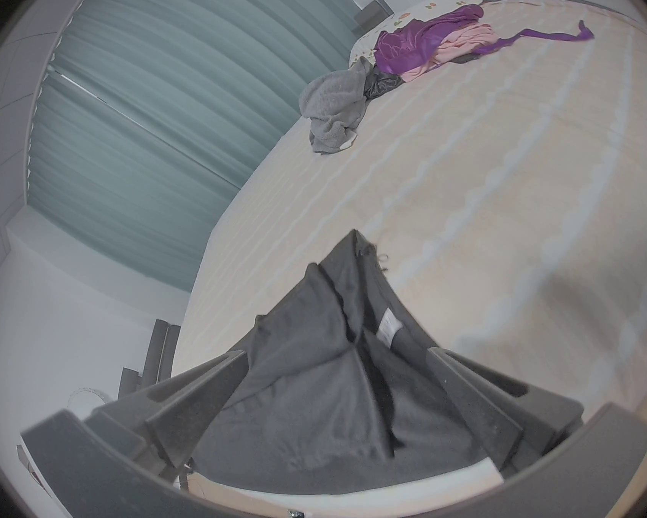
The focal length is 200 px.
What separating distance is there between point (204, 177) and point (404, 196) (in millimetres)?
1727

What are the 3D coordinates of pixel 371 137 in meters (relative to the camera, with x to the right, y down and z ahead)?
(0.081, -0.211, 0.303)

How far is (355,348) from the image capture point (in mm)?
145

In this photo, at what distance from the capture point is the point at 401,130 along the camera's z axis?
0.25 metres

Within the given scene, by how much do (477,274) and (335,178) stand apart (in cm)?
27.3

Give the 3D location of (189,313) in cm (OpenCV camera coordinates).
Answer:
(-62.5, 25.4, 80.5)

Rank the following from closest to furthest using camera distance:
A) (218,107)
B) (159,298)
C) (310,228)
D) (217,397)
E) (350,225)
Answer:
(217,397) → (350,225) → (310,228) → (218,107) → (159,298)

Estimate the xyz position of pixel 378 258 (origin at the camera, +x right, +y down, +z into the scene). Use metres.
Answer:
(0.054, -0.001, 0.191)

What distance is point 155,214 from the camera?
1.49 metres

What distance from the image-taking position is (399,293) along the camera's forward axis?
159mm

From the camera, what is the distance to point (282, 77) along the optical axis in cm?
102.5

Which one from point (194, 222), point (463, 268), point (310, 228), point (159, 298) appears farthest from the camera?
point (159, 298)

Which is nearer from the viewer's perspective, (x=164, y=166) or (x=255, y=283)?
(x=255, y=283)

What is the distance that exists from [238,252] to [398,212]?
1.602 feet

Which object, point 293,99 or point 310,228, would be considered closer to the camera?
point 310,228

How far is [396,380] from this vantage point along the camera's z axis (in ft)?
0.38

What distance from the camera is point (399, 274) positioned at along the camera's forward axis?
166mm

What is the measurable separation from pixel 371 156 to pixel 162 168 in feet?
5.80

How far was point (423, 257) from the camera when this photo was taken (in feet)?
0.51

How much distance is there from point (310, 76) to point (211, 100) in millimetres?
704

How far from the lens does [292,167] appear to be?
544 mm

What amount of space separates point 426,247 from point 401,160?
0.13 metres

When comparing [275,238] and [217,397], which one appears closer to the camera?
[217,397]
